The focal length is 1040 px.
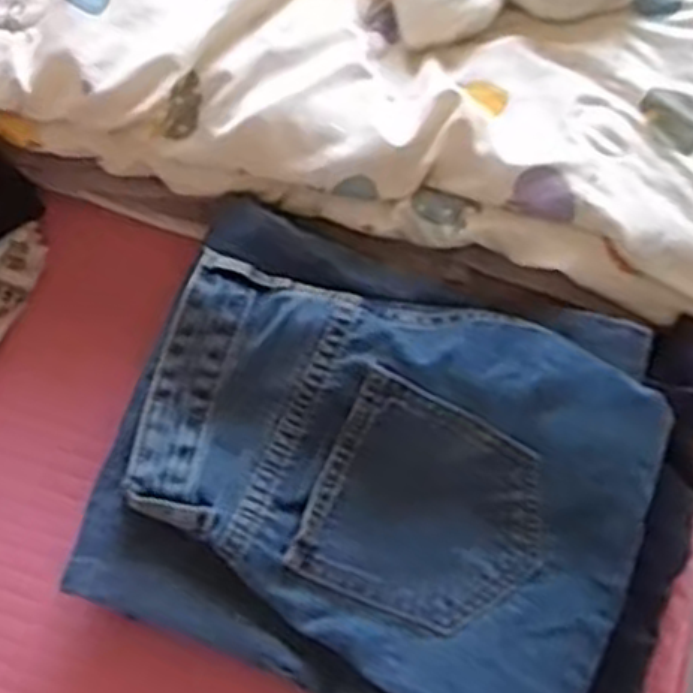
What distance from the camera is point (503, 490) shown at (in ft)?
1.933

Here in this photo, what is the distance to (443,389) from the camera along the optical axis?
0.581 m

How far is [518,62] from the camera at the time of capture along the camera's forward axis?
637 mm

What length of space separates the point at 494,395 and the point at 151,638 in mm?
252

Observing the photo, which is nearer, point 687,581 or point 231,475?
point 231,475

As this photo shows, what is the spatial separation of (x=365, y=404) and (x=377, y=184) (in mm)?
131

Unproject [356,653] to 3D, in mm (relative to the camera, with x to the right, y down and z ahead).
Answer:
(5, 164, 564)

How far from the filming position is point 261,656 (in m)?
0.576

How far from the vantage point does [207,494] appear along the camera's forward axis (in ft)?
1.855

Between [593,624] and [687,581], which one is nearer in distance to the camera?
[593,624]

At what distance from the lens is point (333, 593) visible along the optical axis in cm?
57.9

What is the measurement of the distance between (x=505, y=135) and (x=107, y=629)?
1.232 ft

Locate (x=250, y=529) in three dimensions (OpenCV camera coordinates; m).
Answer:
(-0.052, 0.098, 0.563)

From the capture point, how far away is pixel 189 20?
58.8 cm

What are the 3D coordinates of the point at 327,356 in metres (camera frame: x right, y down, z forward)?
(-0.011, 0.006, 0.584)

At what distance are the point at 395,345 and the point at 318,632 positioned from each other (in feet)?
0.529

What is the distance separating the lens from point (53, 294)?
66.7 cm

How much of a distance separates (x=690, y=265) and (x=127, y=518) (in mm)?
352

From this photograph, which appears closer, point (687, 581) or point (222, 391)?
point (222, 391)

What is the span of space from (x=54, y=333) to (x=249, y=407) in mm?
159

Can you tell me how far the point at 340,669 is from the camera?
570 mm
